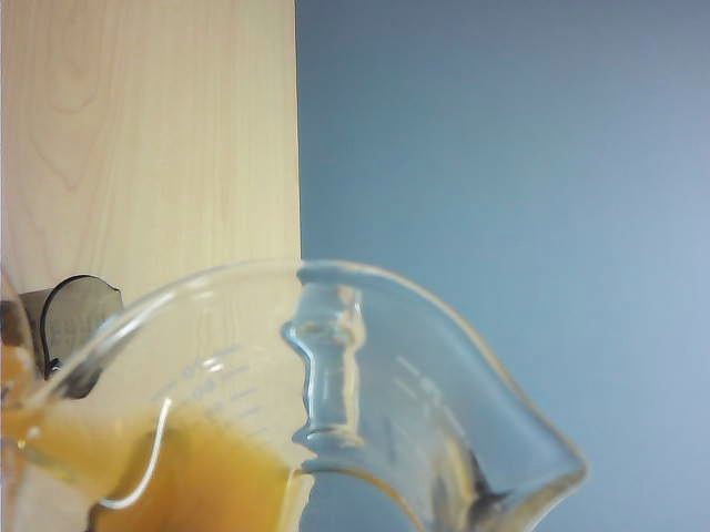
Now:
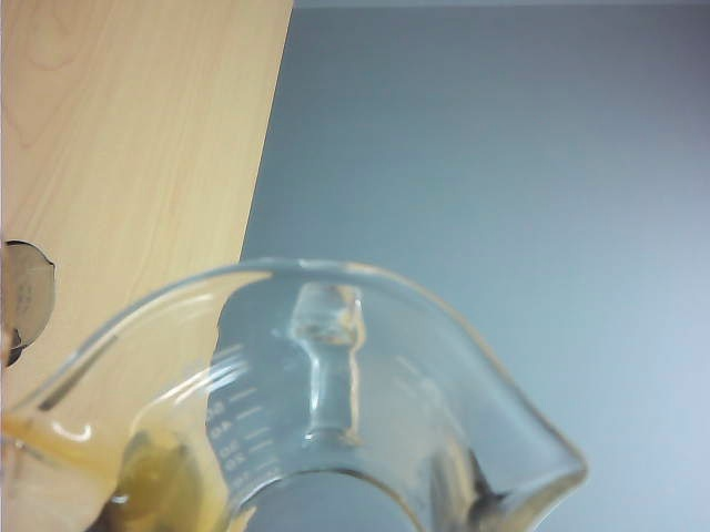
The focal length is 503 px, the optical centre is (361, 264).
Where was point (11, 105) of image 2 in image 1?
[48, 153]
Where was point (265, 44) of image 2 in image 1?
[276, 37]
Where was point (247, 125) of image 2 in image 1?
[277, 121]
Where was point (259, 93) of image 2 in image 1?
[281, 87]
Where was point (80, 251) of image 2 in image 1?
[145, 274]
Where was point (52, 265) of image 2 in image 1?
[118, 291]
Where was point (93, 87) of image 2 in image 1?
[120, 118]
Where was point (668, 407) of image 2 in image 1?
out of view
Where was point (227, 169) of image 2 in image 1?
[267, 168]
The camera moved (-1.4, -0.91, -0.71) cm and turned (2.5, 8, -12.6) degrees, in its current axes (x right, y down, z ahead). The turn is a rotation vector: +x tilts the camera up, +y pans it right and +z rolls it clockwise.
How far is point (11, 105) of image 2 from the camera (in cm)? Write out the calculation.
Same point in image 1: (48, 153)
Lens distortion: small
Without the rotation = (48, 153) rotated by (-2.5, -8, 12.6) degrees = (-20, 86)
Parallax in x = -20 - 11 = -31 px
Pixels from centre = -20 - 361 = -381 px
Depth = (focal length * move right - pixels from centre * move ahead) / parallax = (503 * (-1.4) - (-381) * (-0.71)) / (-31) = (-704.2 - 270.51) / (-31) = -974.71 / (-31) = 31.4 cm
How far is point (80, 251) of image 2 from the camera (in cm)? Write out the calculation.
Same point in image 1: (145, 274)
Lens distortion: small
Without the rotation = (145, 274) rotated by (-2.5, -8, 12.6) degrees = (57, 238)
Parallax in x = 57 - 80 = -23 px
Pixels from centre = 57 - 361 = -304 px
Depth = (focal length * move right - pixels from centre * move ahead) / parallax = (503 * (-1.4) - (-304) * (-0.71)) / (-23) = (-704.2 - 215.84) / (-23) = -920.04 / (-23) = 40.0 cm
